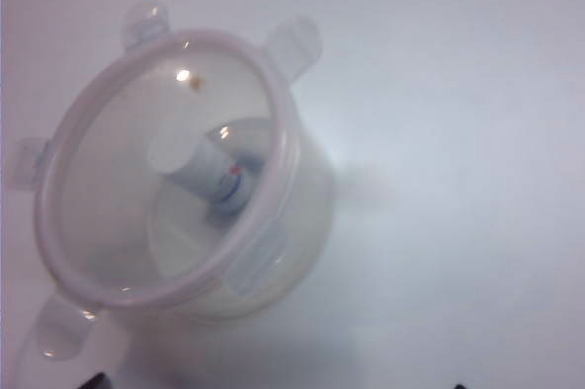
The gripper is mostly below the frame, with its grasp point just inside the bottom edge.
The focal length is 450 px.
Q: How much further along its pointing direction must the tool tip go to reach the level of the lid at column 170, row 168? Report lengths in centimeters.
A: 15.4 cm
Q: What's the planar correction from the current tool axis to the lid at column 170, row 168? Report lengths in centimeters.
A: Left by 7.6 cm, down by 2.8 cm
